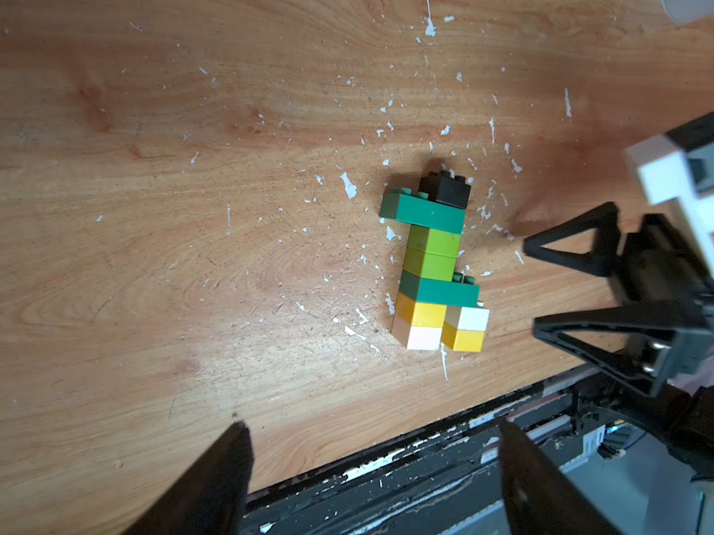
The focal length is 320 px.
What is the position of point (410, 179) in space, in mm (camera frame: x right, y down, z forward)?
(47, -72, 276)

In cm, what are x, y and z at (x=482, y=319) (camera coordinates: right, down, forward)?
(11.5, 4.4, 29.1)

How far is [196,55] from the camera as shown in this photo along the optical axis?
8.21 inches

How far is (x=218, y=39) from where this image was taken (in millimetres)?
211

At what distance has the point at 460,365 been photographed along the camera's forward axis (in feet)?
1.089

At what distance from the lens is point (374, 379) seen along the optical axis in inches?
11.77

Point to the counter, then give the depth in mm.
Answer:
(153,225), 219 mm

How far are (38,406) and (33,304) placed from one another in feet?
0.207

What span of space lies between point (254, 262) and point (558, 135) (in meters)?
0.322

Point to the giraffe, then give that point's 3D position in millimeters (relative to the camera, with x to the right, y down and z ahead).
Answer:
[433, 265], at (65, -2, 266)

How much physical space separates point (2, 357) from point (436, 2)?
0.381 meters

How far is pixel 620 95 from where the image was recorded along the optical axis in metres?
0.345

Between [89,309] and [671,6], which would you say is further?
[671,6]

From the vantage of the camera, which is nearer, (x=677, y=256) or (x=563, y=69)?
(x=677, y=256)

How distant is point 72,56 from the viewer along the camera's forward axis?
0.189 m

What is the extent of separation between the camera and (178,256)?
227 millimetres

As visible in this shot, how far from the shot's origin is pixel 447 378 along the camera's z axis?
329 millimetres

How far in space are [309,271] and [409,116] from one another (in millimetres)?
147

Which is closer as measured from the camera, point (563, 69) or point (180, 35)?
point (180, 35)
